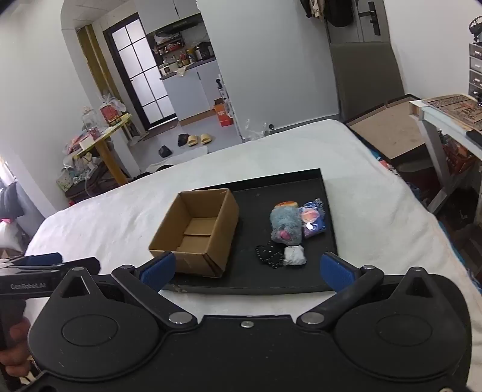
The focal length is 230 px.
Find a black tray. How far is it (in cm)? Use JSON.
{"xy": [256, 196], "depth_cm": 61.0}
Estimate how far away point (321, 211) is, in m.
0.478
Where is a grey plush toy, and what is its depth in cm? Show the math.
Position in the image: (285, 218)
Edges: (271, 225), (302, 223)
Apparent span = √((302 − 271)² + (225 − 223)²) = 31 px
Actual span ≈ 5.9 cm
Depth = focal length × actual span ÷ apparent span = 230 × 5.9 ÷ 31 = 43.8 cm
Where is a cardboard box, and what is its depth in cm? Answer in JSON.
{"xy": [196, 229], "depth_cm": 56.4}
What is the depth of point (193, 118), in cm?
268.4
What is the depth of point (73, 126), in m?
1.383
